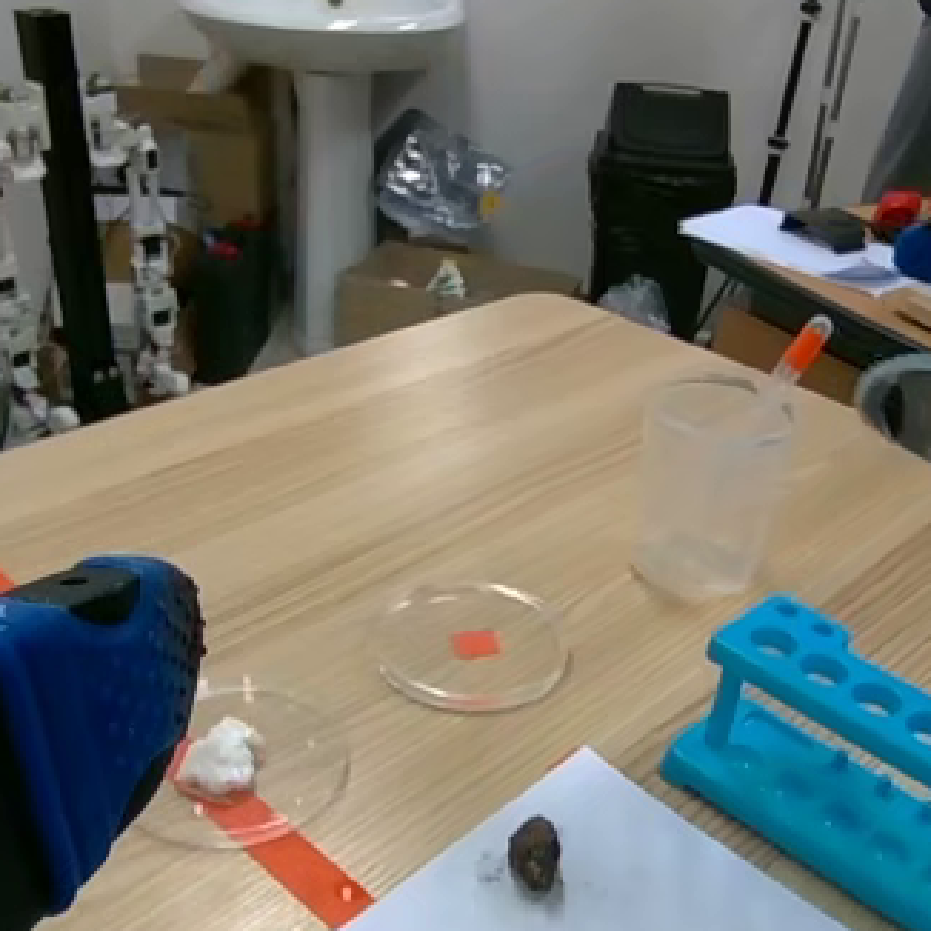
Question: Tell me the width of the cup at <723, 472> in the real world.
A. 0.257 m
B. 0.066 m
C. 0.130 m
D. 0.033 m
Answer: B

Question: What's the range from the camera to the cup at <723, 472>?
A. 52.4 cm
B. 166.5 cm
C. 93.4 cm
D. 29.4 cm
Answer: A

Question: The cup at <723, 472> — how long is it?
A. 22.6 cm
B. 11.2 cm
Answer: B

